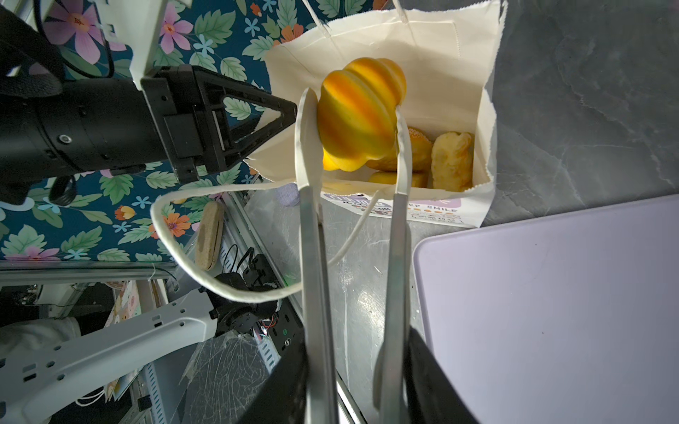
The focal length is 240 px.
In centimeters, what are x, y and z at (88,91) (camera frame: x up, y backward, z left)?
(6.6, -14.9, 16.8)

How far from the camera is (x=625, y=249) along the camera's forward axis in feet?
0.95

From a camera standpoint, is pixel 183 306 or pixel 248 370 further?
pixel 248 370

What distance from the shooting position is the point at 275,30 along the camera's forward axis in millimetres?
485

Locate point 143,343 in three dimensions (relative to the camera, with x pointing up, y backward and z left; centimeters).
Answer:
(-16.5, -30.0, 26.9)

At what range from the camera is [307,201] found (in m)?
0.10

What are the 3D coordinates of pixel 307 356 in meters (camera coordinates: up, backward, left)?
(-0.048, -0.079, 0.016)

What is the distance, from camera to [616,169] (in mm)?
309

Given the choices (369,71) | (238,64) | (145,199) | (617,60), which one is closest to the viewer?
(369,71)

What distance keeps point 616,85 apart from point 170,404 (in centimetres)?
104.7

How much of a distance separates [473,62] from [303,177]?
173mm

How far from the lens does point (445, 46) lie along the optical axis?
0.19m

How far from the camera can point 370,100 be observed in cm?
14.0

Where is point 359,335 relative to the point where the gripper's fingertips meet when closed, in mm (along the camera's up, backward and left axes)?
(-166, -324, -8)

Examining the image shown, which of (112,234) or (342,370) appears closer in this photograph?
(342,370)

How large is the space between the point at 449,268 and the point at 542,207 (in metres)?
0.15

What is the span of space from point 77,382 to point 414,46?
1.530 feet

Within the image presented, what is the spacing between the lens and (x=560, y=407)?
0.29 meters

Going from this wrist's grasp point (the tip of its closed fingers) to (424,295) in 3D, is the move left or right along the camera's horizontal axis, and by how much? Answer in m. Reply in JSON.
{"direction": "right", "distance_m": 0.111}

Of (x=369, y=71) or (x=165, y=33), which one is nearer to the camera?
(x=369, y=71)

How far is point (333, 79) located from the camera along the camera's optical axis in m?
0.14

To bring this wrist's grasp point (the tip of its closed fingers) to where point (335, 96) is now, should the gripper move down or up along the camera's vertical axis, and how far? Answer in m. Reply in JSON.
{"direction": "up", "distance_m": 0.110}

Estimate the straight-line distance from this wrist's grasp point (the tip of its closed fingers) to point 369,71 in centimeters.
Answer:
13.9

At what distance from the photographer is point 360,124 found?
0.460 feet

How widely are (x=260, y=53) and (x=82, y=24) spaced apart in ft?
0.83

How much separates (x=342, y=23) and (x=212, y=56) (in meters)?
0.38

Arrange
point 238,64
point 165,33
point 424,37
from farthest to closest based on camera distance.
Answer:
point 238,64
point 165,33
point 424,37
